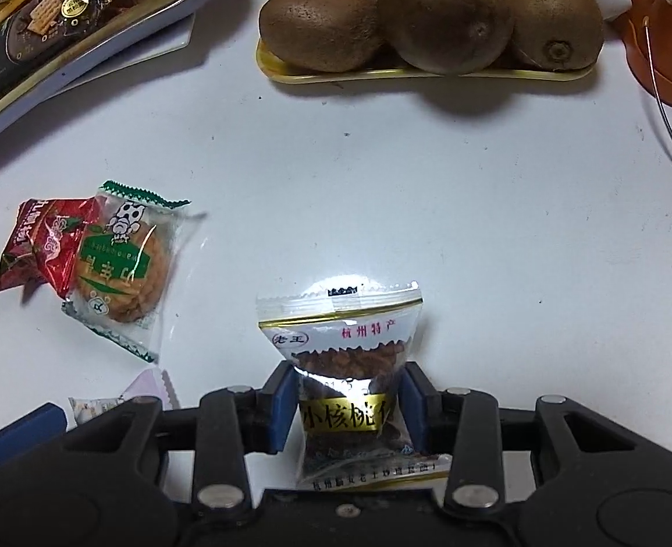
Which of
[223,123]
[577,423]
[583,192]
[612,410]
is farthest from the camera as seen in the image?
[223,123]

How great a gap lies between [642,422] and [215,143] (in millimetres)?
251

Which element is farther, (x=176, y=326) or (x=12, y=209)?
(x=12, y=209)

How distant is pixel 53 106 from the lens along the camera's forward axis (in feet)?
0.896

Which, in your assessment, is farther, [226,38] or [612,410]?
[226,38]

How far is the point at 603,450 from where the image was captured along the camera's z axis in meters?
0.068

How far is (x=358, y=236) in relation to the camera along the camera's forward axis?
0.193 metres

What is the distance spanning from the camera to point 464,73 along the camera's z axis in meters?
0.171

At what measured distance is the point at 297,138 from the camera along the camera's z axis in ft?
0.698

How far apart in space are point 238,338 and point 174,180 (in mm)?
96

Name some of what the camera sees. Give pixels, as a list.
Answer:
- clear walnut packet (342, 343)

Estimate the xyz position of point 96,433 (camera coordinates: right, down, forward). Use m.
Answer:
(-0.049, 0.032, 0.074)

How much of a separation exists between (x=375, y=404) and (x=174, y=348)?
0.367 ft

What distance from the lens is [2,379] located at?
22.0 cm

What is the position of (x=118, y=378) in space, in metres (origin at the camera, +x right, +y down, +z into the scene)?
(-0.113, 0.055, 0.200)

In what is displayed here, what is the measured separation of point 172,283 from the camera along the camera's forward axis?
20.6 centimetres

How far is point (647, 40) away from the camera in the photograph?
155 millimetres

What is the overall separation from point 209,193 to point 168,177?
3.1cm
